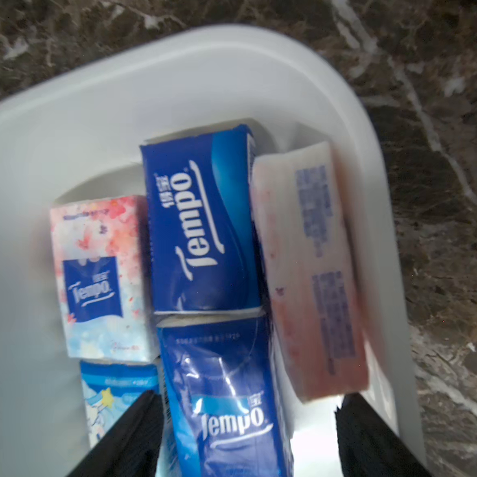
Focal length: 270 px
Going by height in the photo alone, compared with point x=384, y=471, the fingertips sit higher.
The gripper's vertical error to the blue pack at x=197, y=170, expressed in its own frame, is 6.2 cm up.
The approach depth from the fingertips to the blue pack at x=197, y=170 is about 5.2 cm.
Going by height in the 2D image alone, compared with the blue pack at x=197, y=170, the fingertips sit lower.
